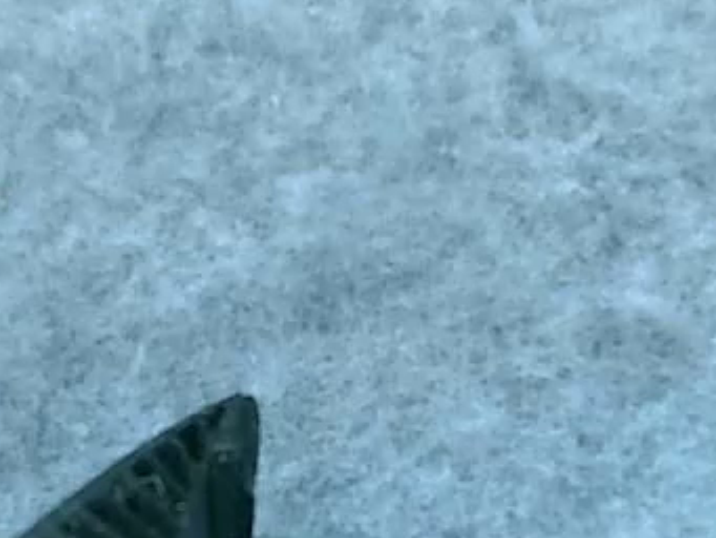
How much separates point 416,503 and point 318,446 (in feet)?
0.052

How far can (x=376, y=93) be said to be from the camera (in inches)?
5.55

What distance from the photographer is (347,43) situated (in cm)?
14.2

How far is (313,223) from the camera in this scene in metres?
0.138

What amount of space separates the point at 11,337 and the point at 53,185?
0.023 m

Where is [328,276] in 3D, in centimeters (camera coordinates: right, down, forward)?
(-0.4, 0.1, 13.7)

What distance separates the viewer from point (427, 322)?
0.449 feet

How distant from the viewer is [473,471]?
134 millimetres

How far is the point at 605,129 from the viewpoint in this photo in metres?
0.141

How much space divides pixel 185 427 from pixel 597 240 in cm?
6.5

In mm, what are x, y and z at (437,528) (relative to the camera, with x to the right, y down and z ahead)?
(11, 36, 133)

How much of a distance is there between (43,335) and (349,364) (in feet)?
0.146

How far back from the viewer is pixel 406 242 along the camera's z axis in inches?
5.44

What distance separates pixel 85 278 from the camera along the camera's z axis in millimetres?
137

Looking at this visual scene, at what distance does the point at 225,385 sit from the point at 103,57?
0.053m

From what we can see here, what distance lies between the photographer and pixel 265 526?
0.133m

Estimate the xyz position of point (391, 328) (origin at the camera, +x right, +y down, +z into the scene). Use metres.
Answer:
(0.005, 0.009, 0.137)

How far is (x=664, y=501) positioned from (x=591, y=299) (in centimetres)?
2.9
